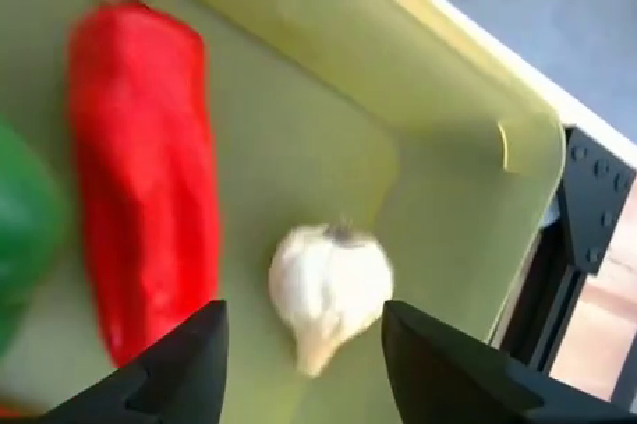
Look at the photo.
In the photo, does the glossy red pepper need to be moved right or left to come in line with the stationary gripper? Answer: Right.
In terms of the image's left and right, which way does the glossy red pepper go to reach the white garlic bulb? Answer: Right.
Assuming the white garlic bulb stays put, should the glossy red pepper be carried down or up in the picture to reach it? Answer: Down.
